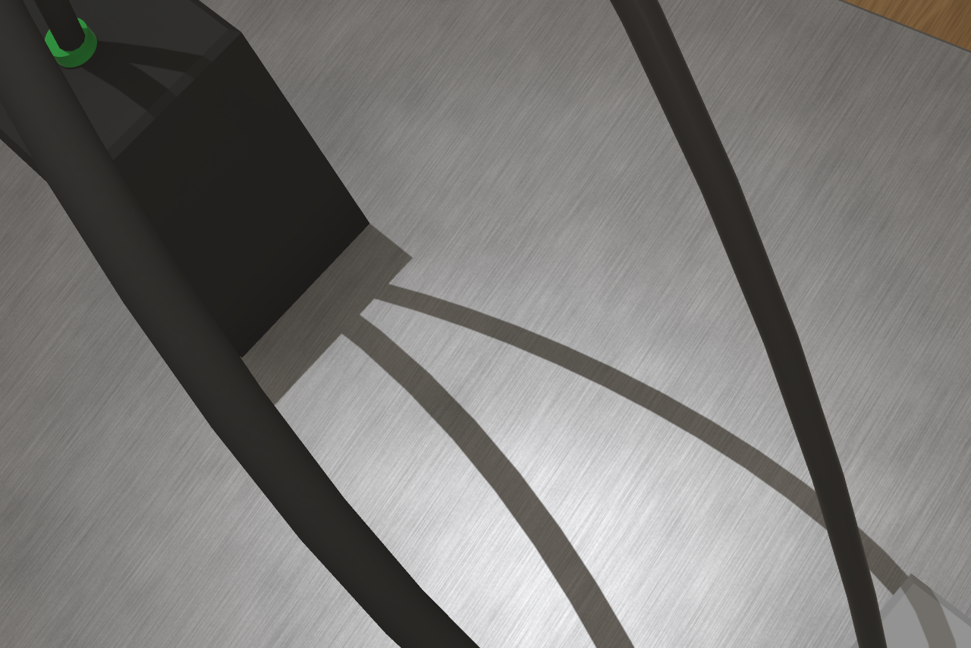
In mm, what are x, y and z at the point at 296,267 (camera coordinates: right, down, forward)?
(-62, -18, 410)

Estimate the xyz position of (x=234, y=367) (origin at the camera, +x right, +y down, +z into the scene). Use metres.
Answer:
(-0.030, 0.005, 0.149)

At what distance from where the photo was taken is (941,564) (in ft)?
1.138

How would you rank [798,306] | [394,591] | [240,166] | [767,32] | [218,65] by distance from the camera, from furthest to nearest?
[767,32] → [798,306] → [240,166] → [218,65] → [394,591]

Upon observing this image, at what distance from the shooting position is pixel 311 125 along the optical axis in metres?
0.450

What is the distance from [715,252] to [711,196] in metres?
0.229

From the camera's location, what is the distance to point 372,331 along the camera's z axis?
0.413 m

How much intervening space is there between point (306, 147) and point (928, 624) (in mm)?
216

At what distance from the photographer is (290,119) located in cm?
36.3

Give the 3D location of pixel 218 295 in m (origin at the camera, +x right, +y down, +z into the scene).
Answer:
(-0.082, -0.009, 0.388)

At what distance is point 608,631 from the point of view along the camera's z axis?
36.0 centimetres

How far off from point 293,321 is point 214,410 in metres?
0.274

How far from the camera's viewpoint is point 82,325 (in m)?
0.439

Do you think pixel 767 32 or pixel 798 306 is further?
pixel 767 32

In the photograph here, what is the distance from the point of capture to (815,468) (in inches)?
8.21

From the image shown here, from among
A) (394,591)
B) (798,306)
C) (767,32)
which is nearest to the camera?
(394,591)

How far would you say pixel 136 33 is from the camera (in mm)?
332

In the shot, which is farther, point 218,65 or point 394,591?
point 218,65

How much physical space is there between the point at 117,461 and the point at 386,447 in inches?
3.66

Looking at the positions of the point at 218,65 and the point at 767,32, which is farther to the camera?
the point at 767,32

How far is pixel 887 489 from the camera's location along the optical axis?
0.358 meters

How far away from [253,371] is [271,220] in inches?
2.31

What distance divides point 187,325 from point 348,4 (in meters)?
0.344
